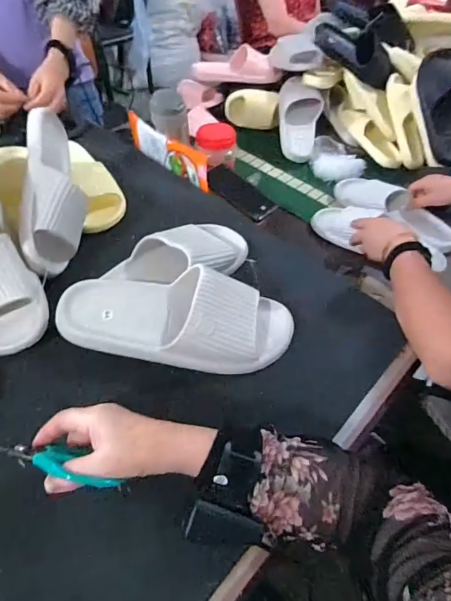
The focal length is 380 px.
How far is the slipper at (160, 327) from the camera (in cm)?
45.9
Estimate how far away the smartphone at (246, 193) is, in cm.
78.2
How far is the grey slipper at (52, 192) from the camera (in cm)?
55.3
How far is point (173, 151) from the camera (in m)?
0.77
